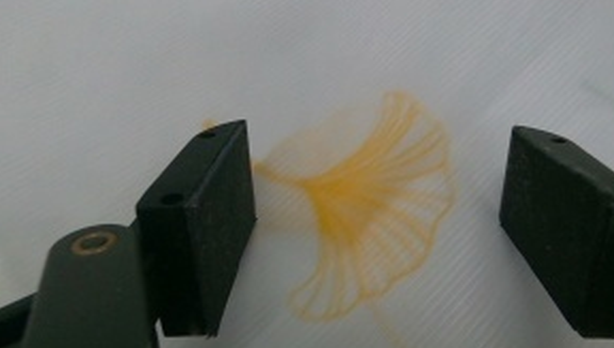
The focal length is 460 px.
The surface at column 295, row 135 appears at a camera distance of 14.5 centimetres.
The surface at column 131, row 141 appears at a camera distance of 14.7 centimetres.
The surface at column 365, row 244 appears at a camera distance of 13.2 centimetres.
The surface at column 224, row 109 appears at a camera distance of 14.9 centimetres.
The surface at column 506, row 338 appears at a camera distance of 12.1 centimetres.
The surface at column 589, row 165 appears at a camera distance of 8.2 centimetres.
